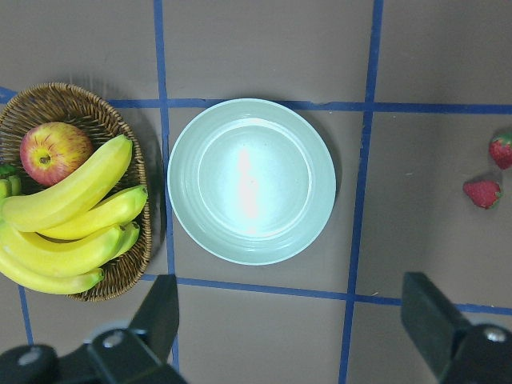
jaw tips to the strawberry located at [484, 192] forward along the tool axis: 9.5in.
lateral correction for the plate located at [251, 179]: Left.
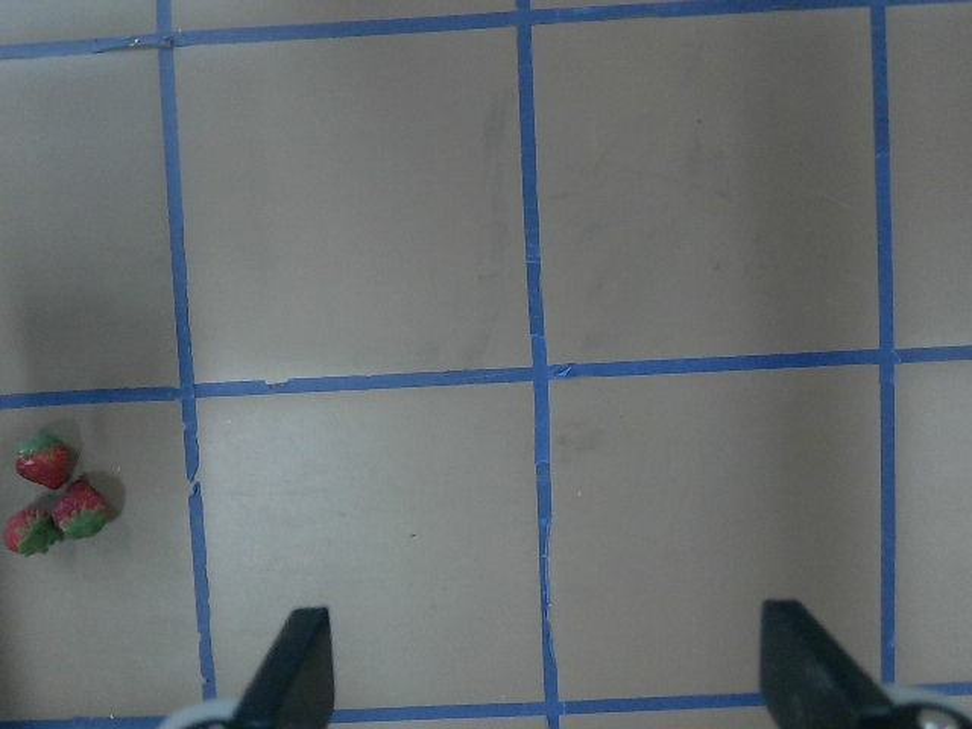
jaw tips to the strawberry located at [46, 462] forward along the tool axis: 11.8in.
lateral correction for the strawberry located at [46, 462]: Left.
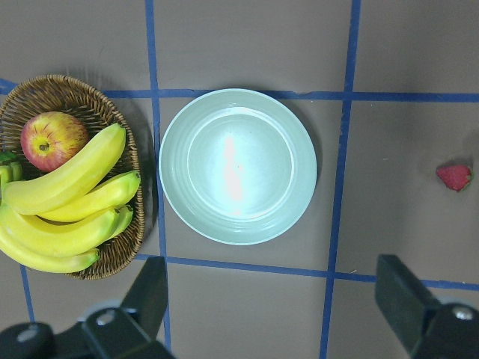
jaw tips to the strawberry located at [456, 176] forward along the tool axis: 9.4in.
lateral correction for the strawberry located at [456, 176]: Right.
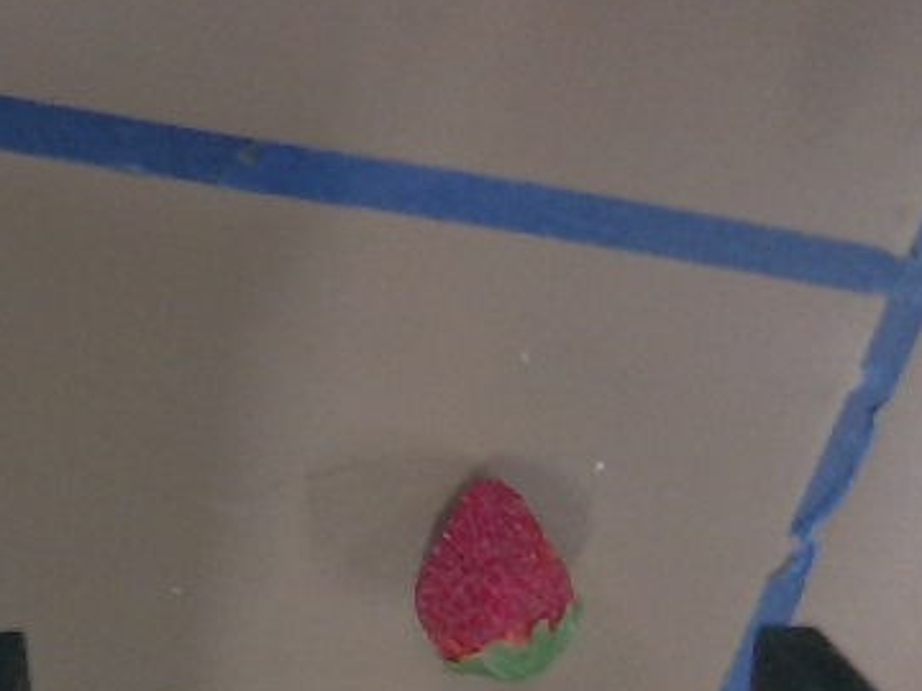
jaw tips to the strawberry located at [498, 610] forward along the tool axis: 2.8in.
lateral correction for the strawberry located at [498, 610]: Right.
